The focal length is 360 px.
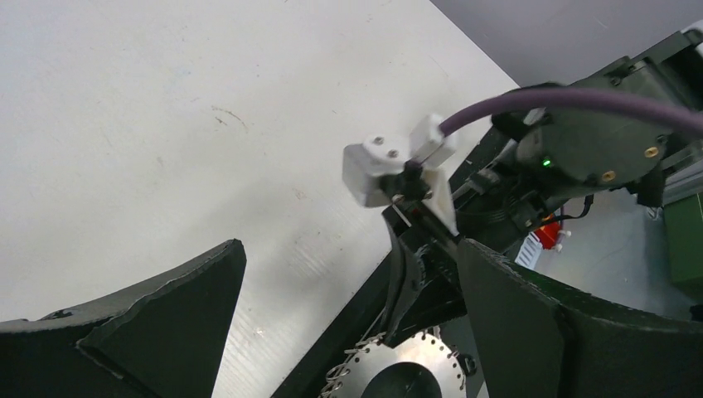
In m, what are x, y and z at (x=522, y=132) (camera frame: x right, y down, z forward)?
(0.094, -0.039, 0.201)

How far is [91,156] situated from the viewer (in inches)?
12.71

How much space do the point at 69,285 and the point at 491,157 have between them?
53.2cm

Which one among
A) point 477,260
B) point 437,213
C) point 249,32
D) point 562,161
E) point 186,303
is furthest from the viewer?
point 249,32

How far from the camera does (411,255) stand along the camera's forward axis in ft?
0.768

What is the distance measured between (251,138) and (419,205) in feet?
0.801

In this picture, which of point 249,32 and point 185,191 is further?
point 249,32

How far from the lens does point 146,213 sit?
320 mm

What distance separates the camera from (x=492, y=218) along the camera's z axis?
23.9 centimetres

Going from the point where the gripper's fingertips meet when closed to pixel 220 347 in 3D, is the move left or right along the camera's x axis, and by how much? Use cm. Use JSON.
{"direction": "left", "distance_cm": 4.5}

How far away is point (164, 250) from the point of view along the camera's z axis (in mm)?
313

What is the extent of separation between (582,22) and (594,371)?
716 mm

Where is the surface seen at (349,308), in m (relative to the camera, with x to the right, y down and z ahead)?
(-0.007, 0.105, 0.358)

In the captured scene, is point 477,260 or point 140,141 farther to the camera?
point 140,141

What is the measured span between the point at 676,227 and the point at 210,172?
765mm

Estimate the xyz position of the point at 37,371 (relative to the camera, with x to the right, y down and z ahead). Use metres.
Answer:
(-0.048, 0.026, 0.054)

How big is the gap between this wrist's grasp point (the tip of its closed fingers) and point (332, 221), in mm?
244

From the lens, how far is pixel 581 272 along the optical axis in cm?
51.8

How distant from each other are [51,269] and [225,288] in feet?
0.804

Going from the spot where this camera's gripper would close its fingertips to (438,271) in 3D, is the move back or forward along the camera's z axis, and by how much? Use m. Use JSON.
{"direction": "forward", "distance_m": 0.097}

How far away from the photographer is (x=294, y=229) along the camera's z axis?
0.371 meters

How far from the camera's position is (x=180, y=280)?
0.095m

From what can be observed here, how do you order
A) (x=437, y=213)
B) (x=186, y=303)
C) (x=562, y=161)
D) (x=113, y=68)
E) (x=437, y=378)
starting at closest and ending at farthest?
1. (x=186, y=303)
2. (x=562, y=161)
3. (x=437, y=213)
4. (x=437, y=378)
5. (x=113, y=68)

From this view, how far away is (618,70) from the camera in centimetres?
18.1

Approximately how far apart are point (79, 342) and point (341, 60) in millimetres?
504

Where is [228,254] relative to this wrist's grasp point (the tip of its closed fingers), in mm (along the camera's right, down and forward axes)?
(-44, 0, -22)

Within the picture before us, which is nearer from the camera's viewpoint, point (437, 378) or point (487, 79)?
point (437, 378)
